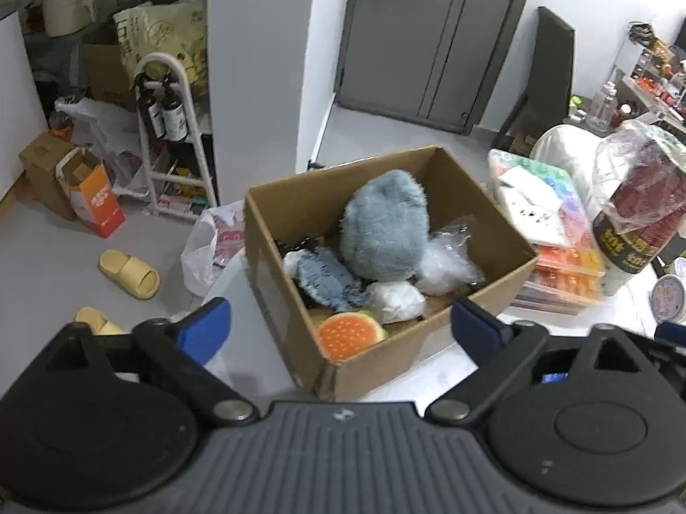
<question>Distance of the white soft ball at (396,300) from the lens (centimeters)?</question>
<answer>Approximately 30.9 cm.</answer>
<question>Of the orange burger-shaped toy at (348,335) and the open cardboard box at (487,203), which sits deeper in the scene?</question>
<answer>The open cardboard box, it's more distant.</answer>
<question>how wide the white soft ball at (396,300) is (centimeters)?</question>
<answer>3.5 cm or so.</answer>
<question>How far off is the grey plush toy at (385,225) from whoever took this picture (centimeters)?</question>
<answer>That's 30.1 cm.</answer>
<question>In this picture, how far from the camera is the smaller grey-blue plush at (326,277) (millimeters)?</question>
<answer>Maybe 315 mm.</answer>
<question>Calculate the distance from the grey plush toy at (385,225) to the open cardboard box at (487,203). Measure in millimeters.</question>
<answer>It's about 104 mm.</answer>
